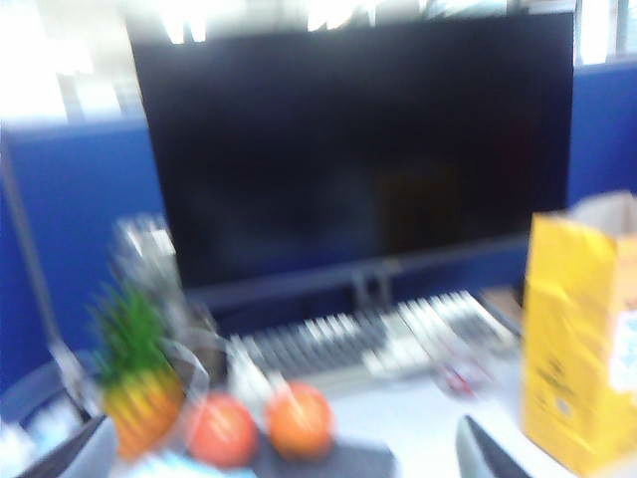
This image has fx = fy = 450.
### Is the point at <94, 209> farther from the camera than the point at <318, 49>, or is it the other way around?
That would be the point at <94, 209>.

### Which is nearer to us in this shot, the point at <586, 372> or the point at <228, 98>?
The point at <586, 372> sits closer.

### Give the depth of the point at <298, 141> relative to the camera. (Unit: cm)
58.8 centimetres.

### How far away does the point at <525, 428> sit from the point where this was shot, in cm?
I'd say 54.6 centimetres.

